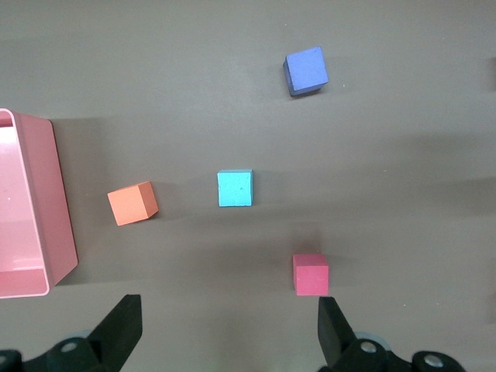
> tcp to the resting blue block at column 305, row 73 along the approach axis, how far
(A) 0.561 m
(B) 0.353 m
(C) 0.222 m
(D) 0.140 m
(B) 0.353 m
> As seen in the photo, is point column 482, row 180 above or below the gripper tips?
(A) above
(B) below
(A) above
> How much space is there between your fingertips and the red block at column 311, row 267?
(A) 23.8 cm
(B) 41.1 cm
(B) 41.1 cm
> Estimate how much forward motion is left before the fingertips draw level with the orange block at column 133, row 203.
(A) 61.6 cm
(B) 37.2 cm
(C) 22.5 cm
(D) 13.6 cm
(B) 37.2 cm
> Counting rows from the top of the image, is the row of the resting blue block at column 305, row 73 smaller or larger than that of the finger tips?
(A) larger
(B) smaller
(B) smaller
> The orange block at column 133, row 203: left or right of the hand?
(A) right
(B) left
(B) left
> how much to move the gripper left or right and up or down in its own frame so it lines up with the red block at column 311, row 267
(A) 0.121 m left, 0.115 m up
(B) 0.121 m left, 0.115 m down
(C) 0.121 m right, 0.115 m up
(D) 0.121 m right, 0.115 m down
(D) 0.121 m right, 0.115 m down
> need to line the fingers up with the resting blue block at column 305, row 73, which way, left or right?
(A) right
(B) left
(A) right
